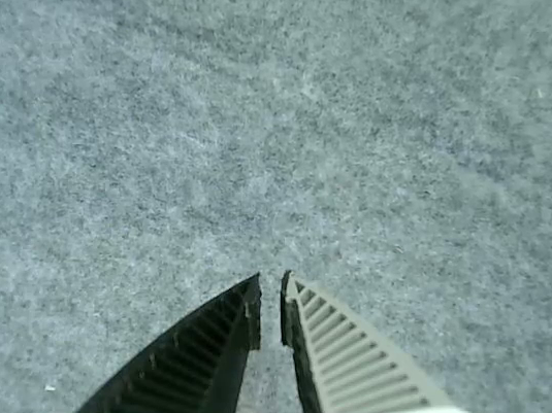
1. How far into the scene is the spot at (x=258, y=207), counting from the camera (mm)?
Approximately 141mm.
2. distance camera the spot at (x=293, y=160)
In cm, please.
It's 14.0cm away.
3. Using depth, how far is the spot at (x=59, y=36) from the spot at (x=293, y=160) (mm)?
About 79mm apart.
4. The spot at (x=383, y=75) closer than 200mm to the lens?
Yep.
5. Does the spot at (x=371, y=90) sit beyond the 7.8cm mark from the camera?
Yep.
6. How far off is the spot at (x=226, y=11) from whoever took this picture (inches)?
Somewhere near 5.5in.
